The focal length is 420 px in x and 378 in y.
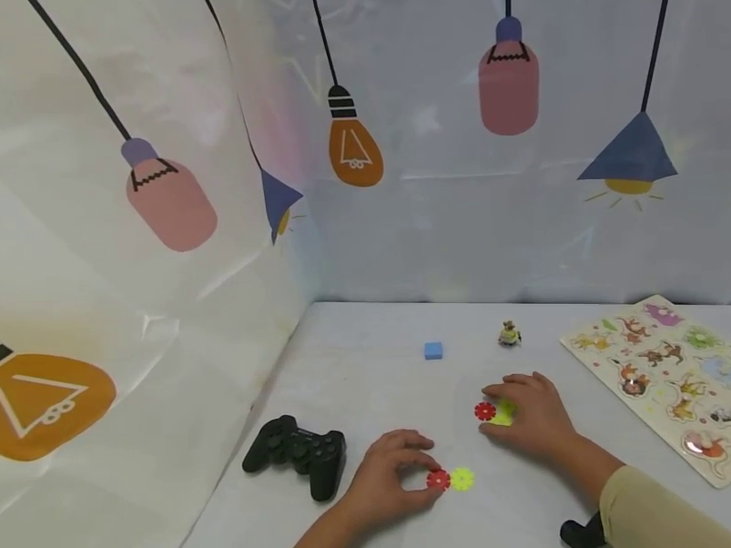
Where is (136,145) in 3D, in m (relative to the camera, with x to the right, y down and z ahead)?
(-0.236, -0.151, 0.474)

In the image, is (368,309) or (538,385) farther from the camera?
(368,309)

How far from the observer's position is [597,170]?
569 mm

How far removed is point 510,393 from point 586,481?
141 mm

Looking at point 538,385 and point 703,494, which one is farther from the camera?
point 703,494

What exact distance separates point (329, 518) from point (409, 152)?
0.552 metres

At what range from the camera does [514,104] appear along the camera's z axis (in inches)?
20.85

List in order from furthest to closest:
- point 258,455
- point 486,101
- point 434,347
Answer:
point 434,347 → point 258,455 → point 486,101

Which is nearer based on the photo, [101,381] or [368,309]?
[101,381]

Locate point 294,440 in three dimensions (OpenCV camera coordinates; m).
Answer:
(-0.100, 0.270, 0.632)

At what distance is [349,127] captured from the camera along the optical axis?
2.103ft

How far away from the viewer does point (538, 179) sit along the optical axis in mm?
596

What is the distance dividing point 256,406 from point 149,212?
403mm

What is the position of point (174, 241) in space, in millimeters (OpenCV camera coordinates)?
(-222, -43, 530)

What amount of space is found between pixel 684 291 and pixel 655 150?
0.310m

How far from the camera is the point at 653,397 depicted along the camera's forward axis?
56.0cm

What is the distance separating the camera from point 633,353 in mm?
623

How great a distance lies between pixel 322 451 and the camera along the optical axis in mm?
598

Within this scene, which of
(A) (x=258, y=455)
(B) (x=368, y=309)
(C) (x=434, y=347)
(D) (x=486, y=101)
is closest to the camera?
(D) (x=486, y=101)

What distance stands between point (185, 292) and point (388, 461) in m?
0.350

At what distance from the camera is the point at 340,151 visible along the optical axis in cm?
67.6

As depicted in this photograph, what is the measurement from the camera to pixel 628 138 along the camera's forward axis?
52.6 cm

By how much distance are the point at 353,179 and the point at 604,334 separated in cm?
51.5
